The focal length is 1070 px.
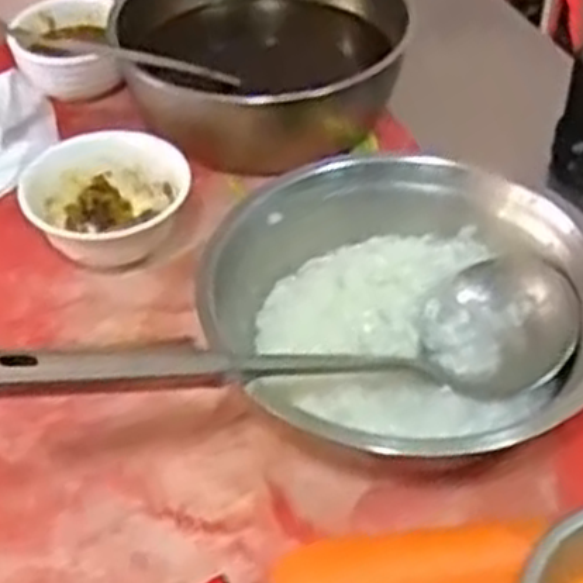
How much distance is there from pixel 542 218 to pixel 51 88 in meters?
0.394

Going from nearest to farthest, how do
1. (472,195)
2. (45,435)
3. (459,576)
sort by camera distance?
(459,576)
(45,435)
(472,195)

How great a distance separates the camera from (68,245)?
677 millimetres

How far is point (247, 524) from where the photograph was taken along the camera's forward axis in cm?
57.9

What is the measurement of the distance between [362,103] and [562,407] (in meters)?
0.309

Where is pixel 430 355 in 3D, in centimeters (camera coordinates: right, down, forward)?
(8.2, 3.8, 64.0)

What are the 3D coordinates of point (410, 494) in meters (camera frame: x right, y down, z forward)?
(0.064, 0.109, 0.586)

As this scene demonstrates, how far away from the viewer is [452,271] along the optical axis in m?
0.664

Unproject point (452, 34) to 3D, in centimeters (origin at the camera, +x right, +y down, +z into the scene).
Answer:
(29.7, -47.4, 196.1)

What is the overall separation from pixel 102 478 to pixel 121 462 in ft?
0.048

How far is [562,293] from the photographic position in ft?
2.053

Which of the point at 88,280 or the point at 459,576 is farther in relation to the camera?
the point at 88,280

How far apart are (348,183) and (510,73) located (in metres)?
1.461

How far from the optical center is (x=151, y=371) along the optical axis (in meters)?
0.518

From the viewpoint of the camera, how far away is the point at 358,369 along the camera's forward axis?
599 mm

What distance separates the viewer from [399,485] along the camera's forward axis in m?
0.590

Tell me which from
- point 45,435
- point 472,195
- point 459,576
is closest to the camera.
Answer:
point 459,576

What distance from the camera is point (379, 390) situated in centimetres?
60.9

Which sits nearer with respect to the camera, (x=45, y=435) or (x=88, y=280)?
(x=45, y=435)

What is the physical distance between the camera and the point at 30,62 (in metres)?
0.798

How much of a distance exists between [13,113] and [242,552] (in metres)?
0.396

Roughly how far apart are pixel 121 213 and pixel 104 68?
137 millimetres
